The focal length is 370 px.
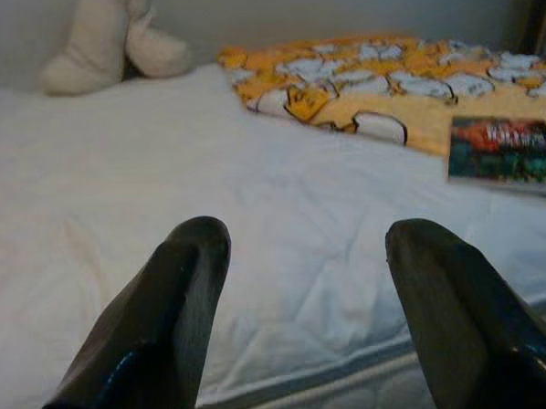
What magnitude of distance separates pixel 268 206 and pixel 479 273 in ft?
1.503

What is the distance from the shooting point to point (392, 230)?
10.6 cm

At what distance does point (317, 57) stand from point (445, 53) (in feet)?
1.255

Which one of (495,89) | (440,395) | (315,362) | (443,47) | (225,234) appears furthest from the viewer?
(443,47)

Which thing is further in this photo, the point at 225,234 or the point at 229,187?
the point at 229,187

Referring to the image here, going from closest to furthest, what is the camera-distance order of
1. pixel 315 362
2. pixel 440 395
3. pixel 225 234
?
pixel 440 395 < pixel 225 234 < pixel 315 362

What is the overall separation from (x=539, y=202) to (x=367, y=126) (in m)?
0.293

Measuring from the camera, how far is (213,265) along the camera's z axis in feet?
0.284

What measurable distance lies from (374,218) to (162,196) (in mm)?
316

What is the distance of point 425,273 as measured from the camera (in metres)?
0.081

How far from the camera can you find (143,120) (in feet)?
2.888

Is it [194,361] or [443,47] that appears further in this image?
[443,47]

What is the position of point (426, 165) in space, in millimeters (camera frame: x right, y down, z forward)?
(236, -59, 561)

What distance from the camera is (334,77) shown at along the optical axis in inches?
38.77

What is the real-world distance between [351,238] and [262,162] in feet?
0.797

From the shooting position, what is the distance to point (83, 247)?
0.485 m

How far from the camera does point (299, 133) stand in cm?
72.5

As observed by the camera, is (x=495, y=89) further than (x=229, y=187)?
Yes

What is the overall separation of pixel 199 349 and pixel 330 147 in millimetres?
605

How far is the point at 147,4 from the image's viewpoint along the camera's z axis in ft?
3.758

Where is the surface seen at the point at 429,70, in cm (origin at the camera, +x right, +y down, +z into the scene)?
(40.9, -34.8, 94.9)

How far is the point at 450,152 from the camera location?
56.1 centimetres

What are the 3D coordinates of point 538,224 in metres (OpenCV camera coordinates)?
(0.330, 0.025, 0.451)
